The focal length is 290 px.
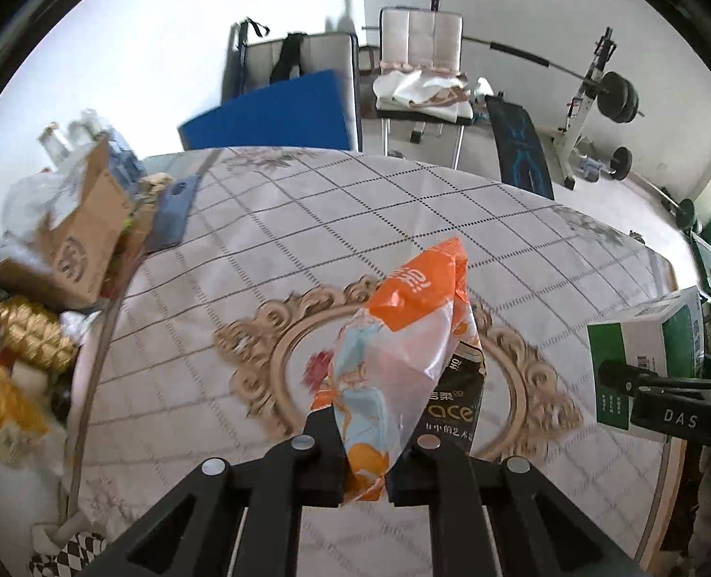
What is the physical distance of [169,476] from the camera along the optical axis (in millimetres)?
226

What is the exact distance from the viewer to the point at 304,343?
11.45 inches

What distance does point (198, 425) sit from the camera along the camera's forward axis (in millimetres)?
255

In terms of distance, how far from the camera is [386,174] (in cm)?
39.9

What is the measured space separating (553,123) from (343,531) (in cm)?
238.4

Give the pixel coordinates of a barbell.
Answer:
(616,97)

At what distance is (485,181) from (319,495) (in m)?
0.438

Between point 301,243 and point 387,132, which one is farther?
point 387,132

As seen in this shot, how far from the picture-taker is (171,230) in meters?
0.387

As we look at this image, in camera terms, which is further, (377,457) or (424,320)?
(424,320)

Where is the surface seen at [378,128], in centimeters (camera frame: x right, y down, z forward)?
(13.2, -98.9, 161.2)

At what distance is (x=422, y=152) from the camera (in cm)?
154.2

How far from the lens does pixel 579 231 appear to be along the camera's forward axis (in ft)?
1.105

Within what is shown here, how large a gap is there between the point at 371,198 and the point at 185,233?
0.277m

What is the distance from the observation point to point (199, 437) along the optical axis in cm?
24.8

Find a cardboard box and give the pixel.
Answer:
(80,239)

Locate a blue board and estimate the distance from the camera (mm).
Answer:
(275,116), 694 mm

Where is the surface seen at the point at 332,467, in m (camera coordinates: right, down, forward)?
(-0.006, 0.047, 0.068)

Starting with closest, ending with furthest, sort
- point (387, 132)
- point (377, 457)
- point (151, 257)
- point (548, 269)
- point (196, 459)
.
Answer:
point (377, 457) < point (196, 459) < point (548, 269) < point (151, 257) < point (387, 132)

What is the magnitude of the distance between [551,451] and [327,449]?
0.906 feet
